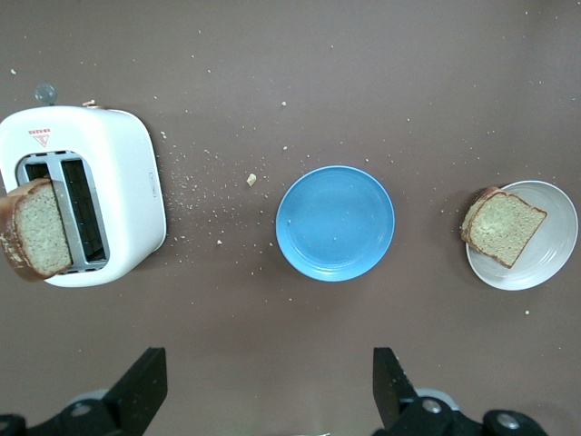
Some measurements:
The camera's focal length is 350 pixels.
Can you estimate how wide the blue plate located at 336,218 actually is? -> 0.196 m
If you measured from the camera, would the blue plate located at 336,218 or the toaster located at 93,150 be closer? -> The toaster
